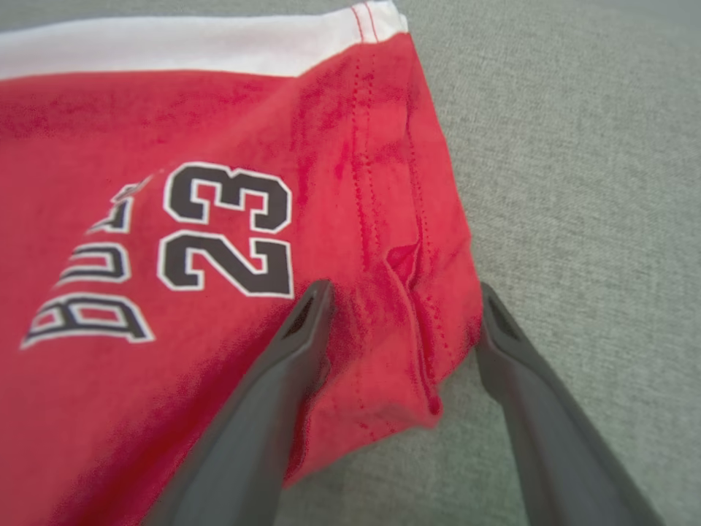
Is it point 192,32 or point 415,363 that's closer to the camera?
point 415,363
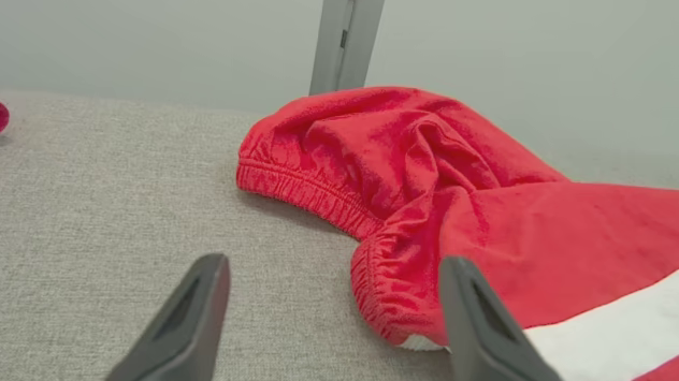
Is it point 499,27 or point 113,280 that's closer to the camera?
point 113,280
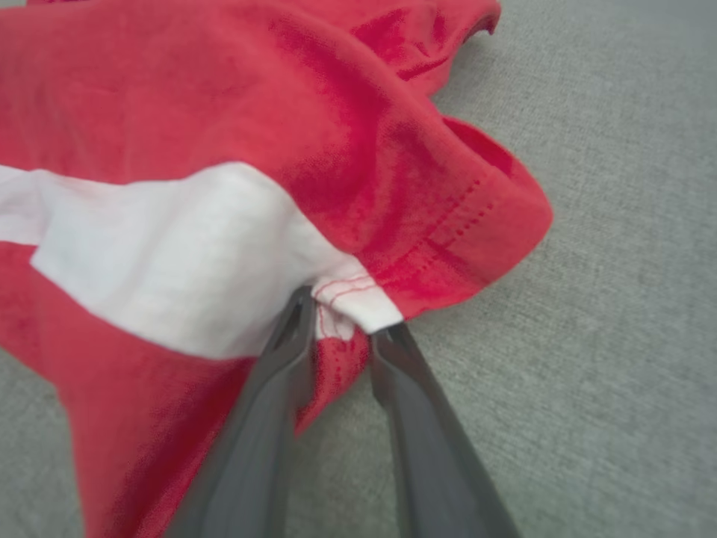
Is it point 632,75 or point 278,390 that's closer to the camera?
point 278,390
